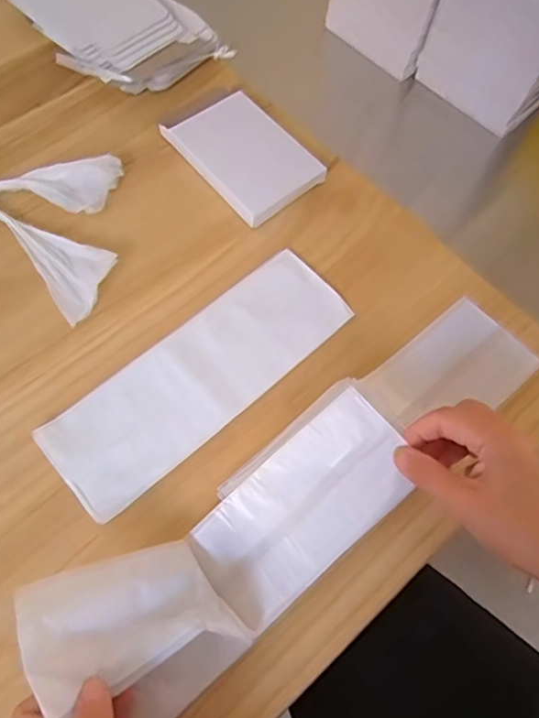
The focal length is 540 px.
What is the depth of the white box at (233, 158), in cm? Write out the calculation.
Endpoints: (160, 125), (325, 175)
True size ~ 15.8 cm
Size in pixels = sqrt((325 - 160)**2 + (175 - 125)**2) = 172 px
Depth = focal length * true size / size in pixels = 540 * 15.8 / 172 = 49.6 cm
